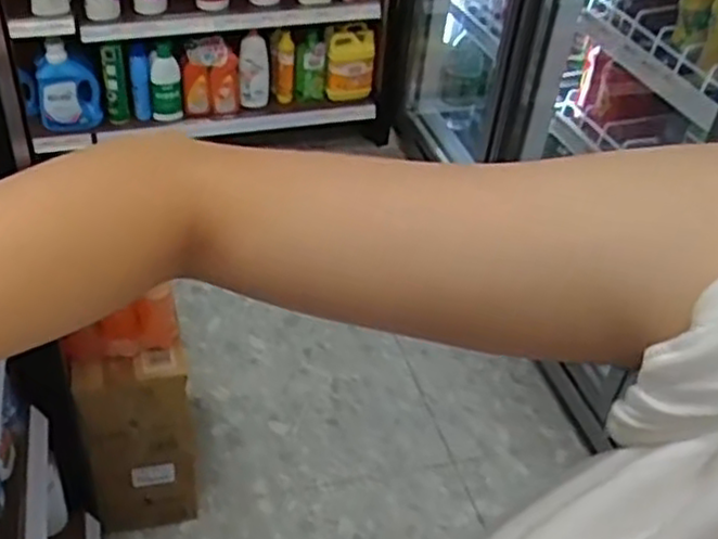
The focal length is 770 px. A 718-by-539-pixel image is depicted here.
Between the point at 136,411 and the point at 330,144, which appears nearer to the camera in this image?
the point at 136,411

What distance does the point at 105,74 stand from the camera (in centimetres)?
244.4

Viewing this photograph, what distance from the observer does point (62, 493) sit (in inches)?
51.15

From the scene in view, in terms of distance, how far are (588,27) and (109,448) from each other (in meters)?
1.331

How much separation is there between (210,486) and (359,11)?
1.537 metres

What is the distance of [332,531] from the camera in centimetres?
161.0

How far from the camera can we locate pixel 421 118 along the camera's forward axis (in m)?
2.635

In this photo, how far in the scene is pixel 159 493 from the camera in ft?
4.978

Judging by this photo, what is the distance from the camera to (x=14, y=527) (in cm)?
103.5

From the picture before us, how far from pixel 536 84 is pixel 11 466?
1.823 metres

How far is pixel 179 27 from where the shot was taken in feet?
7.743

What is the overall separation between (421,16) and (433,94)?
259 millimetres

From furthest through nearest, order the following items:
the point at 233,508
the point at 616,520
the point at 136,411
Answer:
the point at 233,508, the point at 136,411, the point at 616,520

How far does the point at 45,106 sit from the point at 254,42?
73.1cm

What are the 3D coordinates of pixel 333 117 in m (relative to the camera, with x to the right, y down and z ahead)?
(-0.093, -0.533, 2.683)

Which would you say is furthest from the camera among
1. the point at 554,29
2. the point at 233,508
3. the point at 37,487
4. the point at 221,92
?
the point at 221,92

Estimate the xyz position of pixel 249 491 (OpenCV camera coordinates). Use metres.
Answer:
(-0.236, 0.474, 1.655)

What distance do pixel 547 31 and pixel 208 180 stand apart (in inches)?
77.14

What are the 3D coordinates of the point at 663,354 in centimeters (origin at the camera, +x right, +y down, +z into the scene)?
(7.9, 2.2, 21.5)

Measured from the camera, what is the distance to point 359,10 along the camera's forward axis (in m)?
2.431

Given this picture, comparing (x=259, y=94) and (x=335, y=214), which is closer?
(x=335, y=214)

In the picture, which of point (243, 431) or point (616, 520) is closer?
point (616, 520)

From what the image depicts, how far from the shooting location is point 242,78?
2597 millimetres
